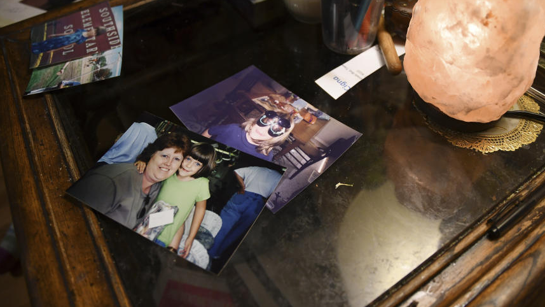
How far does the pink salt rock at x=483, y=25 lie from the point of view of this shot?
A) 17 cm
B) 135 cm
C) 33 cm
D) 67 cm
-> C
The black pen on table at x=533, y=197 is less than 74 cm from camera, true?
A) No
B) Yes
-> B
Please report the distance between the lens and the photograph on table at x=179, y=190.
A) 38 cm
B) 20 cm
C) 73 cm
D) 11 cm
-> A
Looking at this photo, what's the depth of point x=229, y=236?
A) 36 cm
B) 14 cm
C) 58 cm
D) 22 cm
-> A
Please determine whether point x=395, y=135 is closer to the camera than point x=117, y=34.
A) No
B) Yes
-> B
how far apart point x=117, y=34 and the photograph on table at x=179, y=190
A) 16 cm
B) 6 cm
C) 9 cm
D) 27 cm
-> D
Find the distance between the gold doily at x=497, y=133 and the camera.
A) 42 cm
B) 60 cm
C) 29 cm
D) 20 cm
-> A
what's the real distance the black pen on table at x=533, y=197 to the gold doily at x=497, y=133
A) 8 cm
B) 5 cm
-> A
